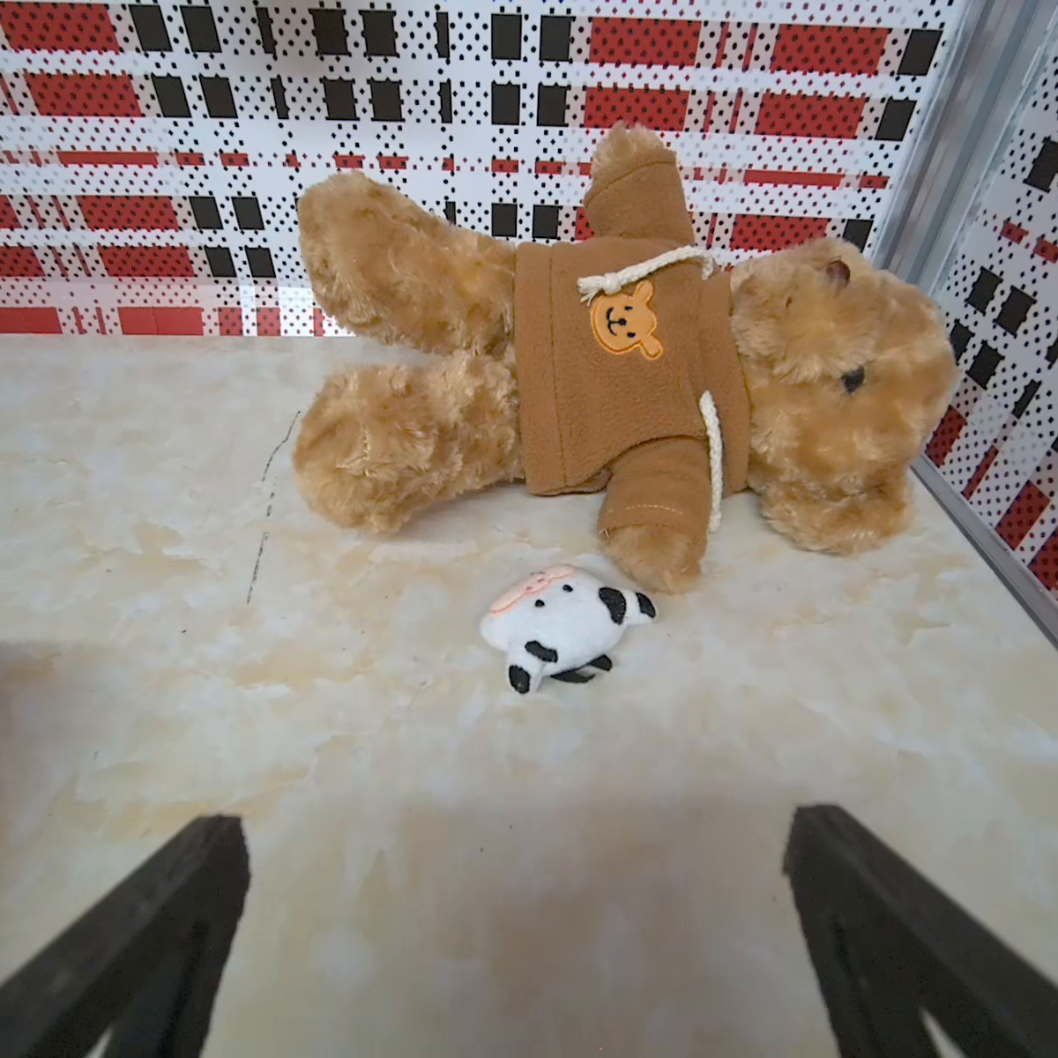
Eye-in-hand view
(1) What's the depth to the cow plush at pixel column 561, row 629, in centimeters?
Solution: 23.2
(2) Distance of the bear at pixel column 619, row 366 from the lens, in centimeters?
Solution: 26.6
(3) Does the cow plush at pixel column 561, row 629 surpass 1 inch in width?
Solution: yes
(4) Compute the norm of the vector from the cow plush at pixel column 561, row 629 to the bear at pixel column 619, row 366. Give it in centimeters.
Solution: 11.3
